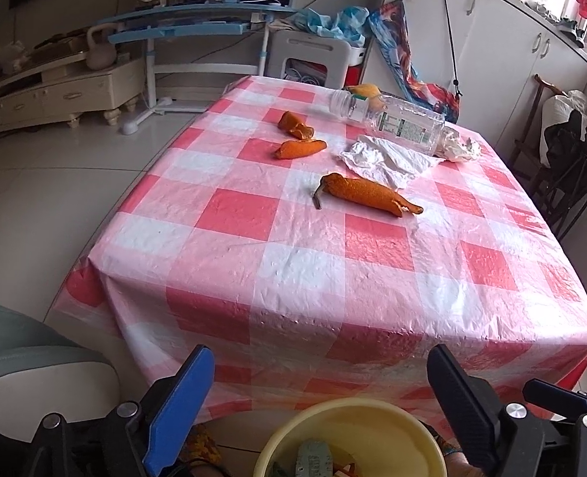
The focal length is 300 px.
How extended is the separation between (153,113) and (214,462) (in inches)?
61.84

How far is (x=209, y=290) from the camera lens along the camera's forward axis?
0.177m

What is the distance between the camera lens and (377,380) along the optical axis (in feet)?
0.780

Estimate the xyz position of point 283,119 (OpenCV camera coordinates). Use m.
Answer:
(-0.015, -0.149, 0.355)

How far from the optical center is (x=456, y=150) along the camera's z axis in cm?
35.5

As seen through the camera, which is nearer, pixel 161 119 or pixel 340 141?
pixel 340 141

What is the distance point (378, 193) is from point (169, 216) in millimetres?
172

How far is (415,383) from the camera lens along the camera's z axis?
0.786 feet

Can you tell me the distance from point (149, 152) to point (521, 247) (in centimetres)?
123.3

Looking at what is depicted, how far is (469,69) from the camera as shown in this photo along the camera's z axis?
1.036 m

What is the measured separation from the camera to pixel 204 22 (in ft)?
2.683

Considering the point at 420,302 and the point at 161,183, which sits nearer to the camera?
the point at 420,302

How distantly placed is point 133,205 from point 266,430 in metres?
0.451

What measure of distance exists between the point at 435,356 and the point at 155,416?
9.3 cm

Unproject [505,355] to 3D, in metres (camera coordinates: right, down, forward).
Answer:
(0.171, 0.092, 0.185)

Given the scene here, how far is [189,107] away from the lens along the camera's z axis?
1.406 m

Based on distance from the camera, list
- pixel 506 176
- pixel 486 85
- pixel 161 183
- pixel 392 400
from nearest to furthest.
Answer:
pixel 161 183 < pixel 392 400 < pixel 506 176 < pixel 486 85

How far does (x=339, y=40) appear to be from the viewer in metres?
0.999

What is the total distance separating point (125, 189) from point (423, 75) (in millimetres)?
1279

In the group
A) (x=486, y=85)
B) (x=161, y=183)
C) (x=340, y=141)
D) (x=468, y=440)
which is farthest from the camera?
(x=486, y=85)

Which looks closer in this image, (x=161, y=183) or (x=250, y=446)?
(x=161, y=183)

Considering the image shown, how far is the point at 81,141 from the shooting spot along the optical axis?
1148 mm

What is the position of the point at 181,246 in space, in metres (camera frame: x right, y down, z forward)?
(-0.077, 0.004, 0.197)
